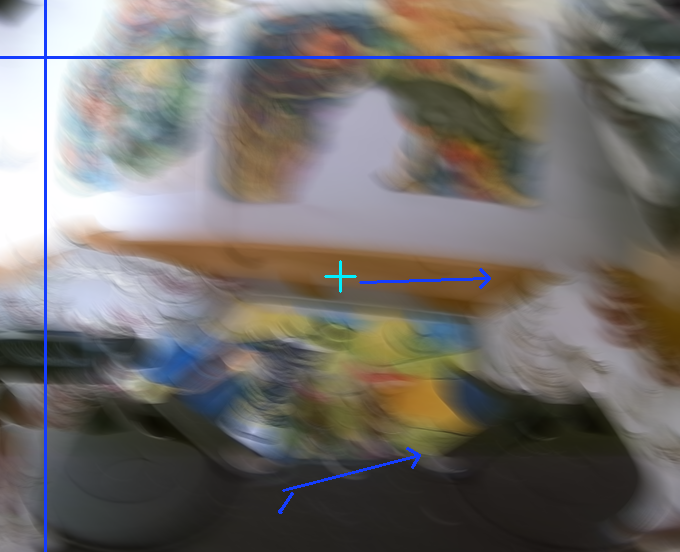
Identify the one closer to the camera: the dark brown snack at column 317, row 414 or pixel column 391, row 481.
Closer: pixel column 391, row 481
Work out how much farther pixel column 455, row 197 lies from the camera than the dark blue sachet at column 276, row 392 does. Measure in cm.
14.1cm.
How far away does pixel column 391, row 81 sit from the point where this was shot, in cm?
Pixel column 391, row 81 sits about 41.7cm away.
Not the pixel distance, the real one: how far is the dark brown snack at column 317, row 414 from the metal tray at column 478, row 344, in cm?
Straight line: 20.4cm.
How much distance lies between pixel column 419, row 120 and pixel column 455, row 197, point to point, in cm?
Somewhere around 13.5cm.
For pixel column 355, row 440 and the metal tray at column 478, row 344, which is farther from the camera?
That's the metal tray at column 478, row 344.
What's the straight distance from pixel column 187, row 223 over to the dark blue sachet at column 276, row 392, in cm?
Estimated: 41.0cm.
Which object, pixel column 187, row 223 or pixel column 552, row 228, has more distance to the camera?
My answer is pixel column 187, row 223.
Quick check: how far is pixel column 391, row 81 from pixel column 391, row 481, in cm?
Approximately 52.2cm.
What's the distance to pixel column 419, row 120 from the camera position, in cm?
43.3cm, roughly.
